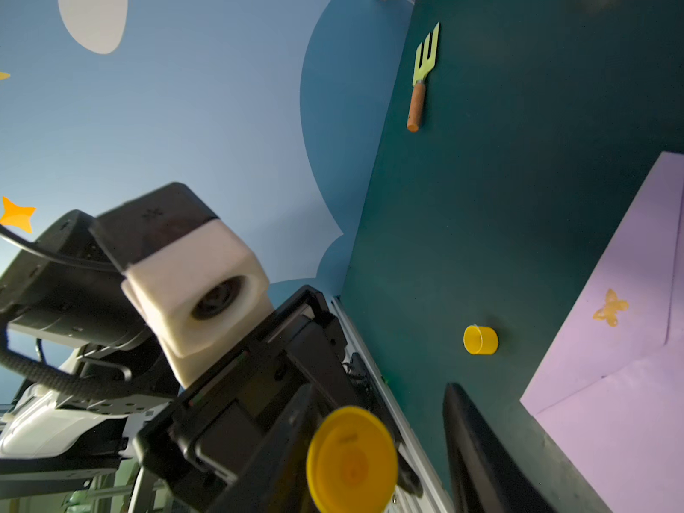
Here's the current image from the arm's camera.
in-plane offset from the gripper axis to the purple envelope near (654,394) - 7.0 inches right / 3.2 inches down
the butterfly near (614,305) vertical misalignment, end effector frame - 2.0 inches down
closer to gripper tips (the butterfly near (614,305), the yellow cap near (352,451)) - the yellow cap
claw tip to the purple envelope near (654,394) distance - 8.2 inches
